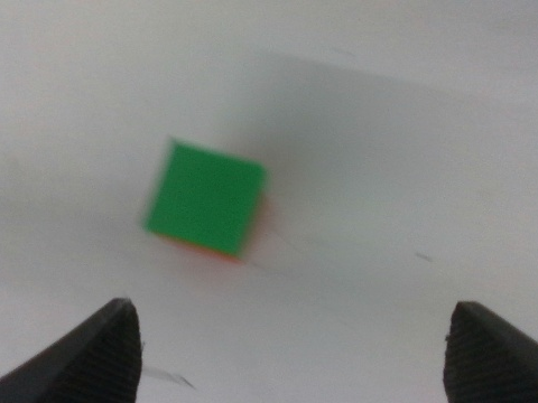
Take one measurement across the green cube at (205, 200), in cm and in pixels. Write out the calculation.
Physical span ≈ 4.8 cm
Edges: (192, 244), (221, 153)
Span in the image = √((221 - 192)² + (244 - 153)²) = 96 px
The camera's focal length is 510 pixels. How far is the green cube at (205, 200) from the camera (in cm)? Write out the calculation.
Distance = focal length × physical span / span in the image = 510 × 4.8 / 96 = 25.5 cm
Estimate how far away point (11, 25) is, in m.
0.37
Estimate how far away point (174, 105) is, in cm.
36.9
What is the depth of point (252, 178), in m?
0.26
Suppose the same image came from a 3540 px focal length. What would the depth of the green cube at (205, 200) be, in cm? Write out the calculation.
Distance = focal length × physical span / span in the image = 3540 × 4.8 / 96 = 177.0 cm
